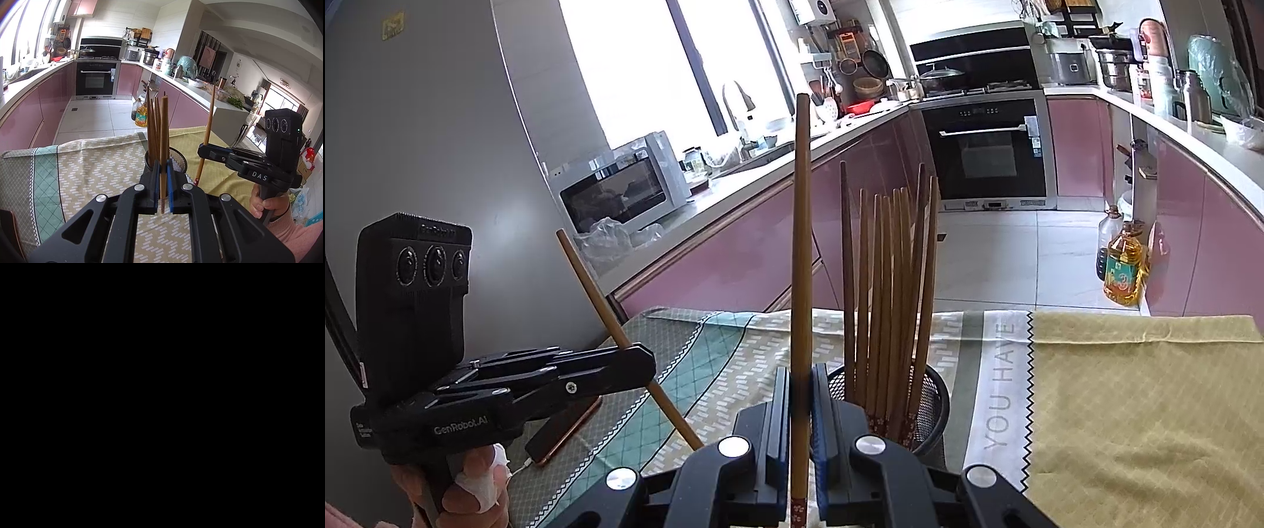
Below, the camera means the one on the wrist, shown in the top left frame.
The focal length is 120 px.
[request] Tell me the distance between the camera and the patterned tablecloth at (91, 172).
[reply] 0.262 metres
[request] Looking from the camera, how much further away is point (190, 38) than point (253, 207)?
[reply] 1.351 metres
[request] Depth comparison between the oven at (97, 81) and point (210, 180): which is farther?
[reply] The oven at (97, 81)
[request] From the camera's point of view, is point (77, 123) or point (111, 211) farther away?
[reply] Point (77, 123)
